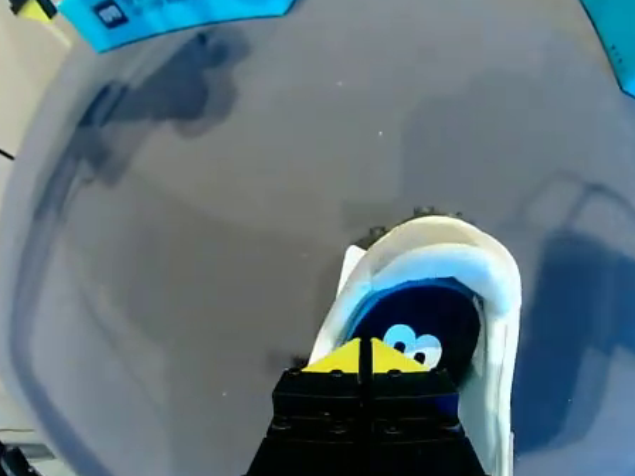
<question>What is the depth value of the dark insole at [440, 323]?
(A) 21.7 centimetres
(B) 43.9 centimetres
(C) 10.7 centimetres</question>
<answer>C</answer>
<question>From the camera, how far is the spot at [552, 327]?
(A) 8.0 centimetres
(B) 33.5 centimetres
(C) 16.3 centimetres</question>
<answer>C</answer>
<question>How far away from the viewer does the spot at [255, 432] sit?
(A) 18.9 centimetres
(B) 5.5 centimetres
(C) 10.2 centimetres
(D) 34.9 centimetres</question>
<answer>A</answer>
